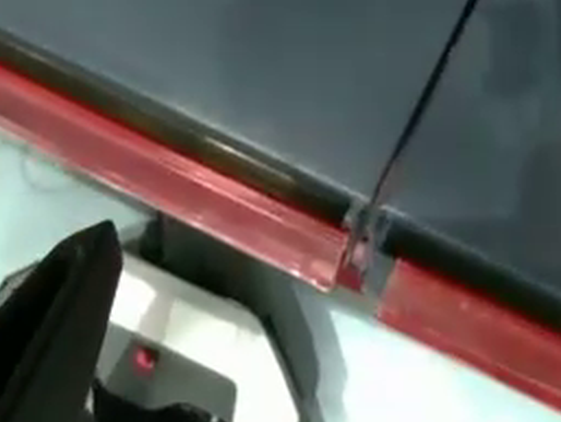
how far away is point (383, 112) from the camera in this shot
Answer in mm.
Around 198 millimeters
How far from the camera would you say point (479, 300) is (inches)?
Around 7.6 inches
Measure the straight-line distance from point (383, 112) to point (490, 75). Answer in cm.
Around 3.1 centimeters
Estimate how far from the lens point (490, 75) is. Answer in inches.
Around 7.6 inches
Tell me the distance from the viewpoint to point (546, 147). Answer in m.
Around 0.191 meters
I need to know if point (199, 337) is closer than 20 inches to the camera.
Nope
